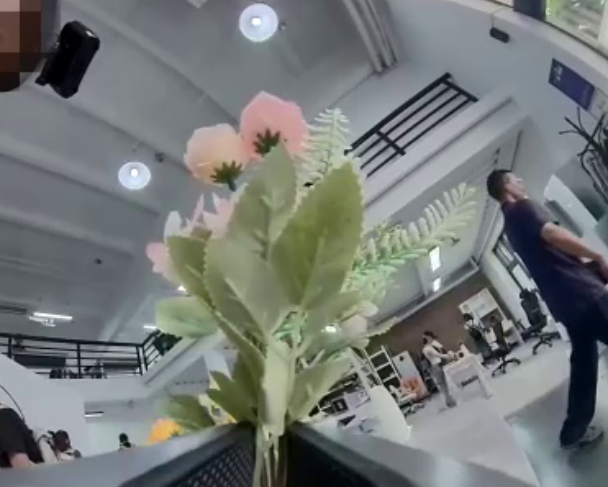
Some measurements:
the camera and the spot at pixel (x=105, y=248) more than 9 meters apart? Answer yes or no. No.
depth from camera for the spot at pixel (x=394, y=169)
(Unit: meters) About 2.591 meters.
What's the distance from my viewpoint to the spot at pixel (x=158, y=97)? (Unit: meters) About 3.578 meters.
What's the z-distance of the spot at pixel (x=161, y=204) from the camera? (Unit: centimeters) About 494.6 centimeters.
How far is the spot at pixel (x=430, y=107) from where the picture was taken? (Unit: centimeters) About 298.4 centimeters.
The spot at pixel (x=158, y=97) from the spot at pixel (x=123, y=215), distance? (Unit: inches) About 102.2 inches.
